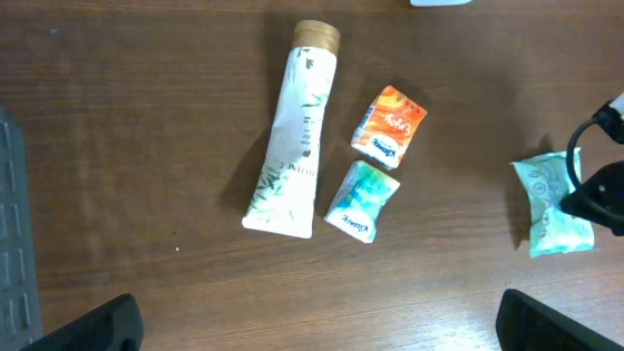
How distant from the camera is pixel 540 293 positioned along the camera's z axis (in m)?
0.43

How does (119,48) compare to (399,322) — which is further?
(399,322)

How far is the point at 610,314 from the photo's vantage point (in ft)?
1.48

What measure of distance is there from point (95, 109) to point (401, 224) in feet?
1.11

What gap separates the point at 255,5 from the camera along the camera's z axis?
15.51 inches

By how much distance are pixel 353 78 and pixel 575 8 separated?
13.10 inches

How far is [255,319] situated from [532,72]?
447mm

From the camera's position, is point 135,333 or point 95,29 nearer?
point 135,333

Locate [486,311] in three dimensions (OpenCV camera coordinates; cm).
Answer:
(20.8, 16.2, 41.8)

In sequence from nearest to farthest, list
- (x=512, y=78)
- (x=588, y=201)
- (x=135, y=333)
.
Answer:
(x=135, y=333) < (x=588, y=201) < (x=512, y=78)

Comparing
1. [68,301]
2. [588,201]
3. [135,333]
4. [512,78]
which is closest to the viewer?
[135,333]

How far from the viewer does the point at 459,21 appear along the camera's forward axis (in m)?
0.44

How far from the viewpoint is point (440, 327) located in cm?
40.6

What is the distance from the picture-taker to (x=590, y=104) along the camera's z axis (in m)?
0.47

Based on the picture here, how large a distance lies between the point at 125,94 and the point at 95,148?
61 millimetres

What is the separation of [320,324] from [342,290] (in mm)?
43

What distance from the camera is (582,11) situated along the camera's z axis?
1.562 ft

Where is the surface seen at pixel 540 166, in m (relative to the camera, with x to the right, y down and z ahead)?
(0.274, -0.011, 0.422)

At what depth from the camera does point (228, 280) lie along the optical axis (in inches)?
14.44

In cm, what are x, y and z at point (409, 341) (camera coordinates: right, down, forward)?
(11.0, 18.7, 39.8)

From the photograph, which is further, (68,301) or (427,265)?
(427,265)

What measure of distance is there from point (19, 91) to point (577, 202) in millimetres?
571

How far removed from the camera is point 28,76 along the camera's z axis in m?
0.35
